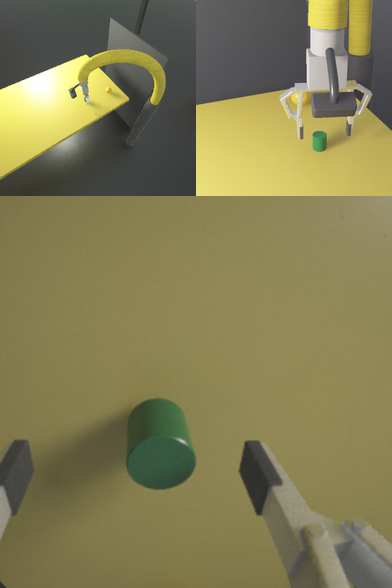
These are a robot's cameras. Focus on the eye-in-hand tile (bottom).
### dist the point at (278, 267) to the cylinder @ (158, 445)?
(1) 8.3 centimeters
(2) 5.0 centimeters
1

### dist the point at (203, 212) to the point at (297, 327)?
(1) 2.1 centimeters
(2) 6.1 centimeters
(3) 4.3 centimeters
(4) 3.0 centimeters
2

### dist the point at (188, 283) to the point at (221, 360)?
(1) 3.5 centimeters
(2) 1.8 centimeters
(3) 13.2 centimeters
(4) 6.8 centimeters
1

